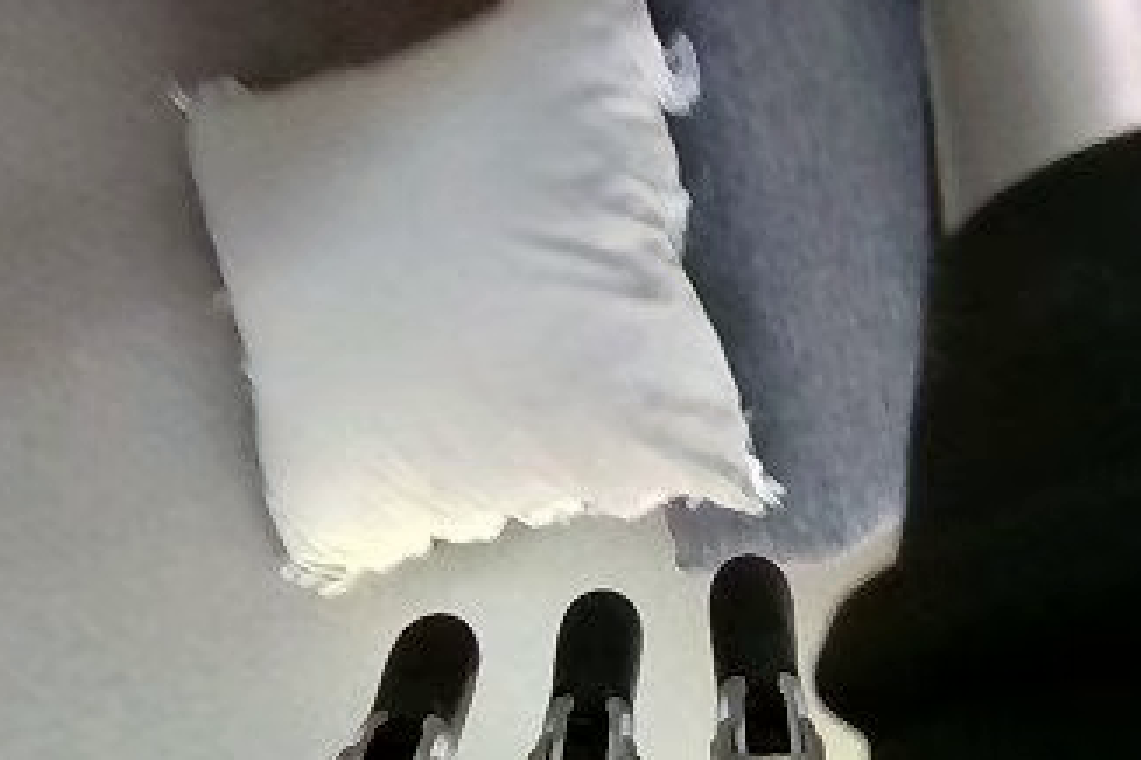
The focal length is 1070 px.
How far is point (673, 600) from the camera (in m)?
1.109
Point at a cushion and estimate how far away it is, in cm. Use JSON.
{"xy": [484, 348], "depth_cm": 68.4}
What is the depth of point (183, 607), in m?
0.708
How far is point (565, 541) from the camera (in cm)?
100.2
